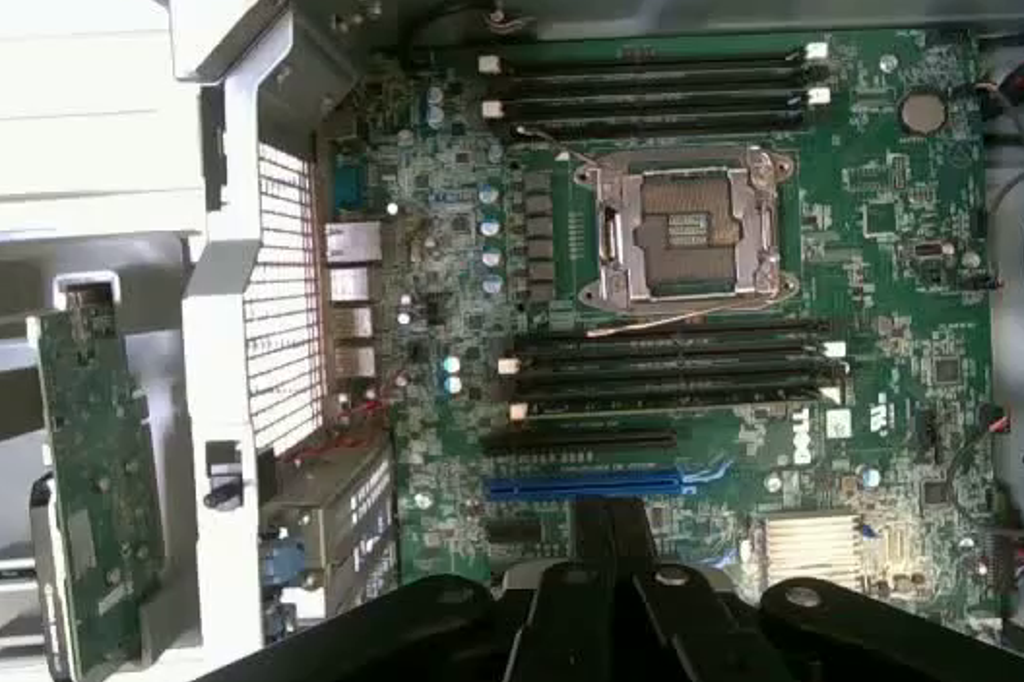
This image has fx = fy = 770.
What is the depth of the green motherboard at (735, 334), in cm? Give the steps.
True span ~ 28.8 cm
Endpoints: (375, 341), (988, 330)
Span in pixels = sqrt((988 - 375)**2 + (341 - 330)**2) = 613 px
Distance from the camera = focal length * true span / span in pixels = 770 * 28.8 / 613 = 36.2 cm
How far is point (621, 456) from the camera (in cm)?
35.9
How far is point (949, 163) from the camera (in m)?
0.358
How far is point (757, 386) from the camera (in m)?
0.354
